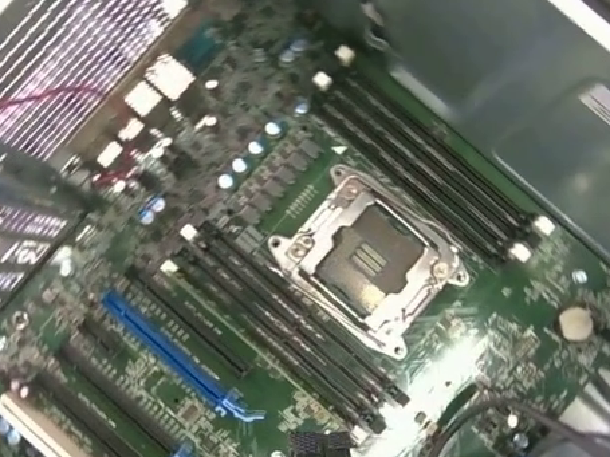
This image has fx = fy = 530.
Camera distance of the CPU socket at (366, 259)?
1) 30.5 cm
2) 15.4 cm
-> 1
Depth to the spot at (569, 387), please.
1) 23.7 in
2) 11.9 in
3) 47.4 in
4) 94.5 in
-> 2
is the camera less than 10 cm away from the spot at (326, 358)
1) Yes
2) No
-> 2
